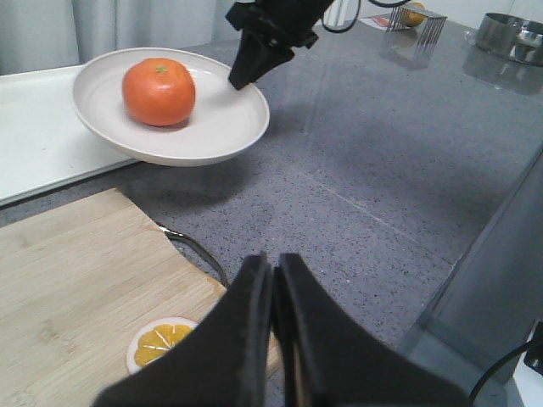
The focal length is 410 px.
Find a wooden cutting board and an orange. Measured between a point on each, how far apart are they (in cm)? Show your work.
Wooden cutting board: pixel (91, 270), depth: about 33.5 cm
Orange: pixel (159, 89), depth: about 39.9 cm
Offset in the image plane: about 16.4 cm
Depth offset = 39.9 - 33.5 = 6.4 cm
Total distance = sqrt(offset in the image plane^2 + depth offset^2) = sqrt(16.4^2 + 6.4^2) = 17.6 cm
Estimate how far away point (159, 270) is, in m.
0.346
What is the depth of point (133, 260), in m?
0.351
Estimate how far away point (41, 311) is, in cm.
29.9
